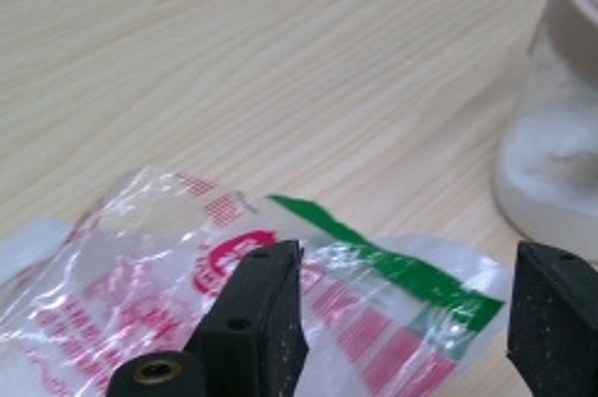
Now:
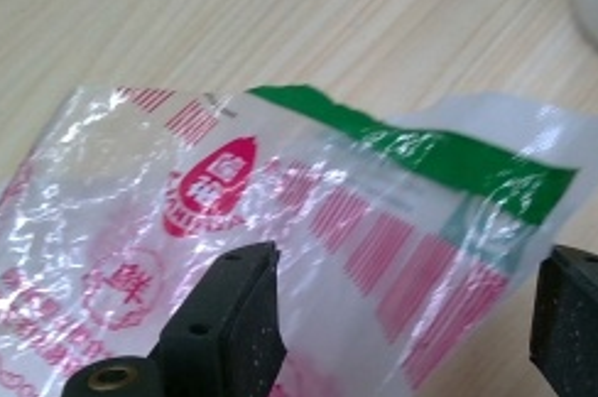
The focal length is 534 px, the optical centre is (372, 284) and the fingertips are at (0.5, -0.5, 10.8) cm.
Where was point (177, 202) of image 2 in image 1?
[207, 268]
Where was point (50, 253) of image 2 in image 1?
[100, 288]
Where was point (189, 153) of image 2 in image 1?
[218, 232]
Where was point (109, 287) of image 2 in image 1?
[142, 324]
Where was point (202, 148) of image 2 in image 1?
[228, 231]
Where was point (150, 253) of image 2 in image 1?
[181, 303]
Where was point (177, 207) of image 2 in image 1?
[207, 272]
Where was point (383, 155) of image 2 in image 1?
[371, 266]
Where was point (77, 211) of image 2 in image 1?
[126, 260]
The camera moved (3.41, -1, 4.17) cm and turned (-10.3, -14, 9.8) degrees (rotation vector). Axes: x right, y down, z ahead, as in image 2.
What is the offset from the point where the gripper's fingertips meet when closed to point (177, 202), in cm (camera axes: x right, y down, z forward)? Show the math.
In image 1: (207, 268)
Lens distortion: small
Without the rotation = (207, 268) rotated by (10.3, 14, -9.8) degrees = (332, 190)
Parallax in x = 332 - 177 = 155 px
Pixels from centre = 332 - 372 = -40 px
Depth = (focal length * move right - pixels from centre * move ahead) / parallax = (534 * 3.41 - (-40) * 4.17) / 155 = (1820.94 - (-166.8)) / 155 = 1987.74 / 155 = 12.8 cm
Right of the camera = (x - centre x) * depth / focal length = (177 - 372) * 12.8 / 534 = -4.7 cm
Down from the camera = (y - centre y) * depth / focal length = (202 - 284) * 12.8 / 534 = -2.0 cm
Offset = (right, down, depth) - fingertips = (-4.7, -2.0, 12.8) - (0.5, -0.5, 10.8) = (-5.2, -1.5, 2.0) cm
If I closed now, would that point be between the fingertips? no
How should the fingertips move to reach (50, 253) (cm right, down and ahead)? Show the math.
In image 1: (100, 288)
Lens distortion: small
Without the rotation = (100, 288) rotated by (10.3, 14, -9.8) degrees = (243, 227)
Parallax in x = 243 - 50 = 193 px
Pixels from centre = 243 - 372 = -129 px
Depth = (focal length * move right - pixels from centre * move ahead) / parallax = (534 * 3.41 - (-129) * 4.17) / 193 = (1820.94 - (-537.93)) / 193 = 2358.87 / 193 = 12.2 cm
Right of the camera = (x - centre x) * depth / focal length = (50 - 372) * 12.2 / 534 = -7.4 cm
Down from the camera = (y - centre y) * depth / focal length = (253 - 284) * 12.2 / 534 = -0.7 cm
Offset = (right, down, depth) - fingertips = (-7.4, -0.7, 12.2) - (0.5, -0.5, 10.8) = (-7.9, -0.2, 1.4) cm
If I closed now, would that point be between the fingertips? no
